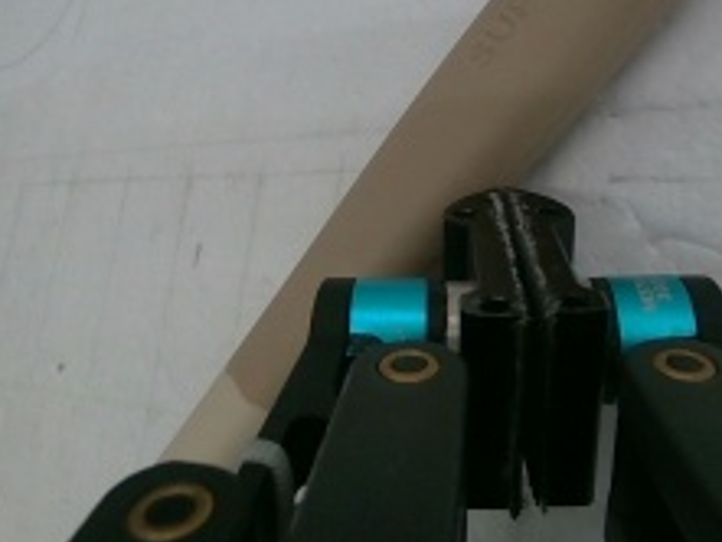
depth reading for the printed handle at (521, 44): 9.3 cm
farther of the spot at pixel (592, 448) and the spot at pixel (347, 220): the spot at pixel (347, 220)
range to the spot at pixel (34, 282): 17.4 cm
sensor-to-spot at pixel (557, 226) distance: 8.7 cm
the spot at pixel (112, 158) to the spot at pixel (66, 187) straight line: 1.6 cm
